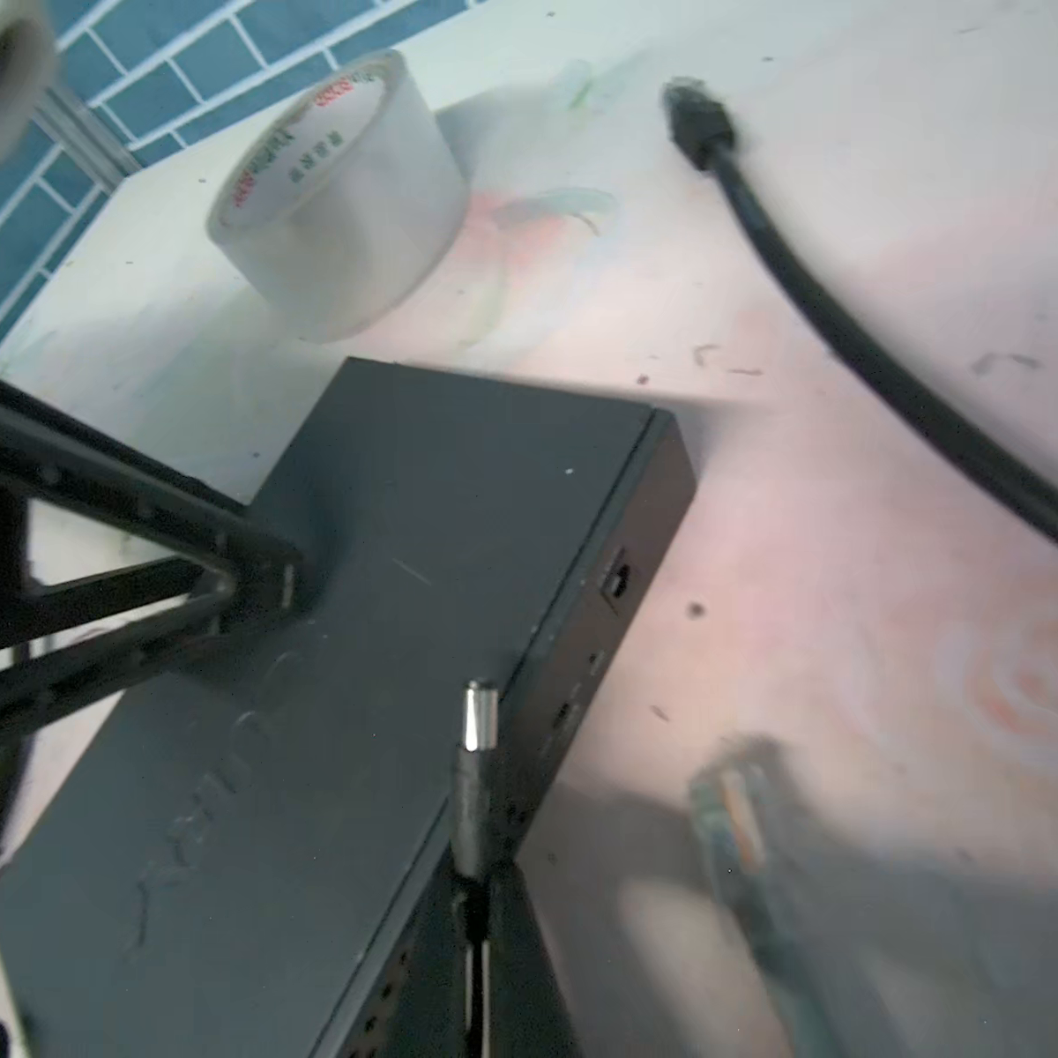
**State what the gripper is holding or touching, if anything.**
The gripper appears to be touching the top of a flat dark box, with nothing clearly held in it.

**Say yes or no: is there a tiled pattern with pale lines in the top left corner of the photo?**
Yes, there is.

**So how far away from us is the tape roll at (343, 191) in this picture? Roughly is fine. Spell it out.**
Nineteen centimetres.

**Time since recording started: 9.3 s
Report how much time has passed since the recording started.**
9.3 seconds

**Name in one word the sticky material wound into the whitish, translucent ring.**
Tape

